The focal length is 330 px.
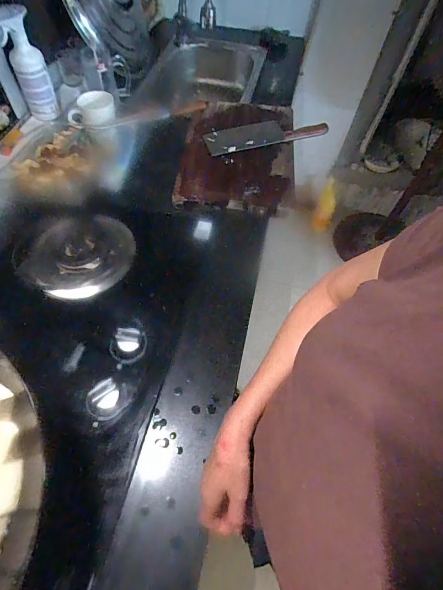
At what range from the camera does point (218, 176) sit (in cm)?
76.0

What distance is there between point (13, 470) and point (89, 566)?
171 millimetres

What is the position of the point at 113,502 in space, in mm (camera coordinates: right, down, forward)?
(-148, 285, 450)

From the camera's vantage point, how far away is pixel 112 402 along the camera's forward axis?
0.513 meters

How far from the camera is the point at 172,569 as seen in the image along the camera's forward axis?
1.432 ft

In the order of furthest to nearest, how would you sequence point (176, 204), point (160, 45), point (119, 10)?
point (160, 45) > point (119, 10) > point (176, 204)

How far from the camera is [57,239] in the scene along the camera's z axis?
2.008 feet

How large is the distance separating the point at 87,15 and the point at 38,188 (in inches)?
19.69

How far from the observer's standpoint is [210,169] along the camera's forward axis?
0.780m

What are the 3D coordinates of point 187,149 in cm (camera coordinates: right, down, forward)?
(-8.3, -35.8, 80.4)

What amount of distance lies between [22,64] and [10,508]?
33.26 inches

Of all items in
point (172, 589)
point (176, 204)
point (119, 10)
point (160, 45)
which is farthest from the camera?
point (160, 45)

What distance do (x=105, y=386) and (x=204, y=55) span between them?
111.8 cm

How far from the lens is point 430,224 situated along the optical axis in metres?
0.280

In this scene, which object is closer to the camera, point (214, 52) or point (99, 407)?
point (99, 407)

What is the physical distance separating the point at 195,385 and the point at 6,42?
0.804 metres

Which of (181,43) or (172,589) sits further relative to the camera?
(181,43)

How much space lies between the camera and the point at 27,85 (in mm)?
740

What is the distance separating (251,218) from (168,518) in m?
0.574

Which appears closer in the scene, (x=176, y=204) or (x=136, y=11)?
(x=176, y=204)

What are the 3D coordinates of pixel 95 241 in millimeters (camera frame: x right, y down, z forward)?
(-255, -109, 655)

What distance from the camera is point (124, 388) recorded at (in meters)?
0.525

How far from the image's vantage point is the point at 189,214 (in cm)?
73.4
